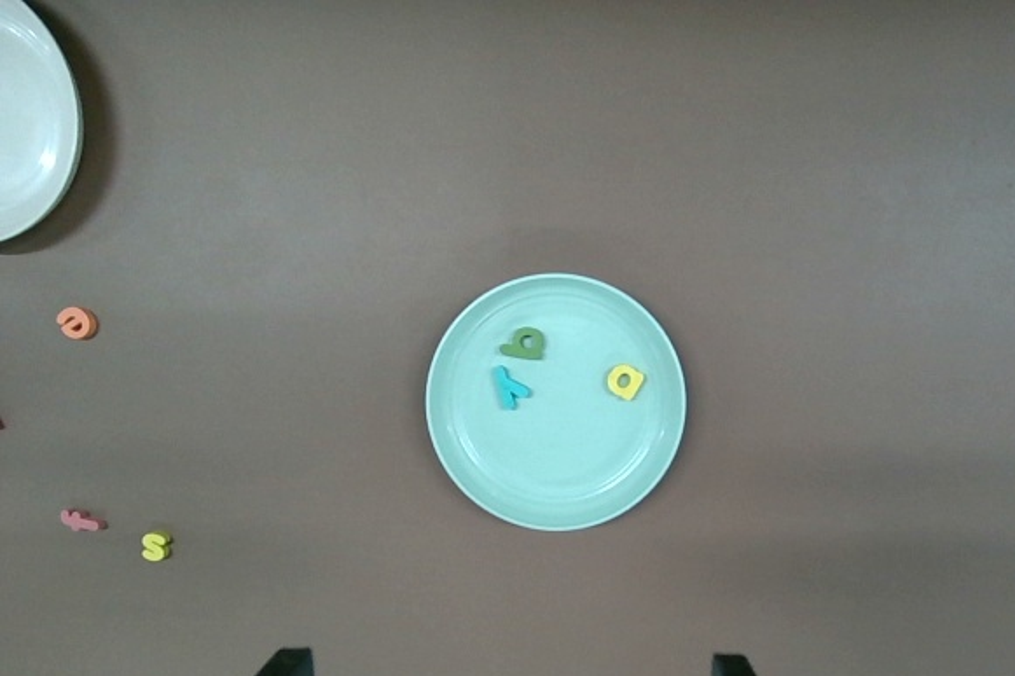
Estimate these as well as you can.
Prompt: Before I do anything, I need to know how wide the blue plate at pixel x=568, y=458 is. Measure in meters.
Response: 0.199 m

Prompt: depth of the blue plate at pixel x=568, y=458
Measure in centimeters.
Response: 54.4 cm

